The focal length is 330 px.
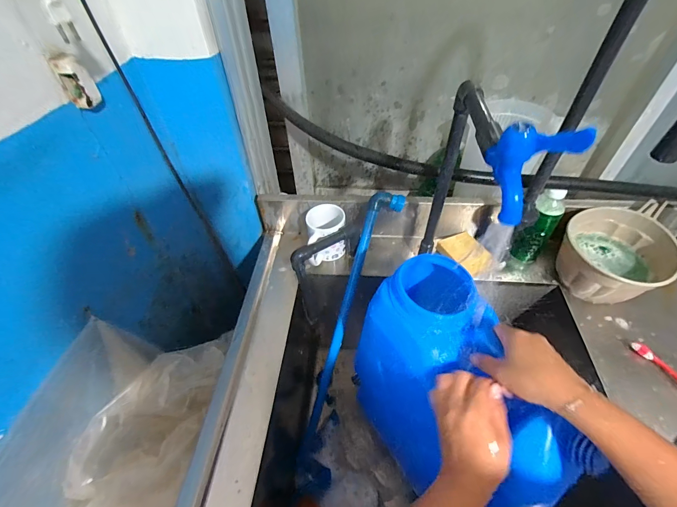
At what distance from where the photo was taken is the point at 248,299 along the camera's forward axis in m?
0.638

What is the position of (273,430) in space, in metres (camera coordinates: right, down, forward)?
(-0.142, 0.389, 0.713)

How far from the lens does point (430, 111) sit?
2.191ft

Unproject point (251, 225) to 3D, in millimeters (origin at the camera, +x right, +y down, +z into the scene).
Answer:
(-214, -68, 798)

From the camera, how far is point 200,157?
2.200 ft

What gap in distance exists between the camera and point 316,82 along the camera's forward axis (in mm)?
644

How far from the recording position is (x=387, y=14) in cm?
54.7

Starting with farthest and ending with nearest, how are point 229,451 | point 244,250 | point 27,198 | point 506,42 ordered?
point 244,250, point 506,42, point 229,451, point 27,198

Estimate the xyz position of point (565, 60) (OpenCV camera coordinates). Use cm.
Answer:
(40.0, -34.1, 57.4)

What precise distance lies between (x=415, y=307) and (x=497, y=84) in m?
0.475

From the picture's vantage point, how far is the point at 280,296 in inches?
25.32

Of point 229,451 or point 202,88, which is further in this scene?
point 202,88

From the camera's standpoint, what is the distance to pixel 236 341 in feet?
1.924

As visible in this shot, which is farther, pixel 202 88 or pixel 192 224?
pixel 192 224

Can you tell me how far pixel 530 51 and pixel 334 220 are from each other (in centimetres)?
46.0

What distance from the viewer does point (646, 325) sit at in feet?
1.885

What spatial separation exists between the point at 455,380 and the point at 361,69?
564 millimetres

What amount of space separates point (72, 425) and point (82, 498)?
98 mm

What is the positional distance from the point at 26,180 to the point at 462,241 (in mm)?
697

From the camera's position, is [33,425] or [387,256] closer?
[33,425]

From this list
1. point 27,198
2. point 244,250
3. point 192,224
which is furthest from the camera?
point 244,250

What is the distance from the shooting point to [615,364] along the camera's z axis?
1.745 feet

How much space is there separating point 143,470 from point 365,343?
37.0 cm
